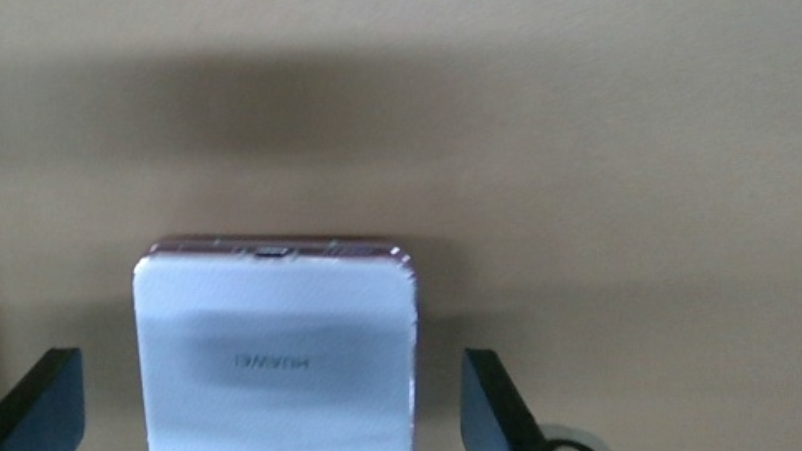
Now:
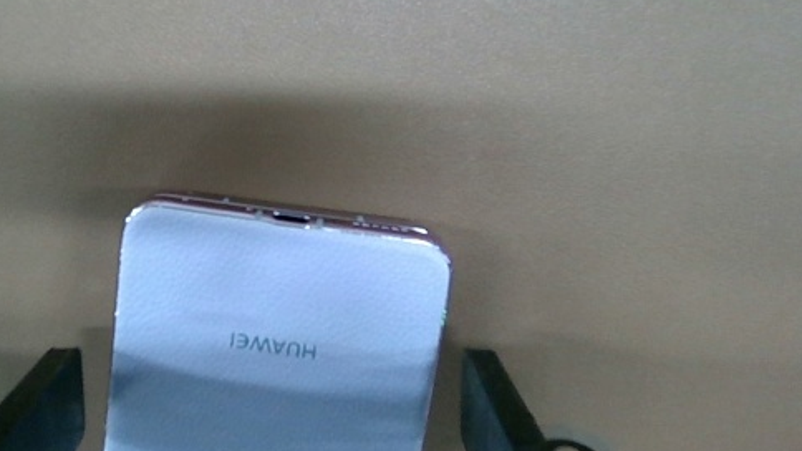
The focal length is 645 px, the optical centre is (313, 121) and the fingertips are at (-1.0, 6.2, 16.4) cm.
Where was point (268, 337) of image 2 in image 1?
[266, 355]
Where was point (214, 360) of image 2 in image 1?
[224, 378]
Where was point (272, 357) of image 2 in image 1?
[272, 371]
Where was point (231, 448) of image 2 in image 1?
[251, 447]
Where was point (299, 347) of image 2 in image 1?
[293, 360]
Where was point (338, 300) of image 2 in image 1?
[320, 319]
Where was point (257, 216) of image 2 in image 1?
[241, 256]
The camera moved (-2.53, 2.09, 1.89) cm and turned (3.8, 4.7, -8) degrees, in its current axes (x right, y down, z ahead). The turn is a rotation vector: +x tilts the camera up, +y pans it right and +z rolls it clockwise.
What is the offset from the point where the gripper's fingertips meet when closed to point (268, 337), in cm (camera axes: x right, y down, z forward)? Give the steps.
Same point in image 1: (266, 355)
Lens distortion: small
With the camera's turn undone = (266, 355) rotated by (-3.8, -4.7, 8) degrees = (174, 395)
Parallax in x = 174 - 268 = -94 px
Pixels from centre = 174 - 313 = -139 px
Depth = (focal length * move right - pixels from centre * move ahead) / parallax = (645 * (-2.53) - (-139) * 1.89) / (-94) = (-1631.85 - (-262.71)) / (-94) = -1369.14 / (-94) = 14.6 cm
Right of the camera = (x - centre x) * depth / focal length = (268 - 313) * 14.6 / 645 = -1.0 cm
Down from the camera = (y - centre y) * depth / focal length = (337 - 121) * 14.6 / 645 = 4.9 cm
Offset = (right, down, depth) - fingertips = (-1.0, 4.9, 14.6) - (-1.0, 6.2, 16.4) = (0.0, -1.3, -1.8) cm
Between the fingers? maybe
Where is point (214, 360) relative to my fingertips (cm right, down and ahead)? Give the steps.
Same point in image 1: (224, 378)
Lens distortion: small
With the camera's turn undone = (224, 378) rotated by (-3.8, -4.7, 8) degrees = (126, 414)
Parallax in x = 126 - 214 = -88 px
Pixels from centre = 126 - 313 = -187 px
Depth = (focal length * move right - pixels from centre * move ahead) / parallax = (645 * (-2.53) - (-187) * 1.89) / (-88) = (-1631.85 - (-353.43)) / (-88) = -1278.42 / (-88) = 14.5 cm
Right of the camera = (x - centre x) * depth / focal length = (214 - 313) * 14.5 / 645 = -2.2 cm
Down from the camera = (y - centre y) * depth / focal length = (360 - 121) * 14.5 / 645 = 5.4 cm
Offset = (right, down, depth) - fingertips = (-2.2, 5.4, 14.5) - (-1.0, 6.2, 16.4) = (-1.2, -0.8, -1.9) cm
Between the fingers? maybe
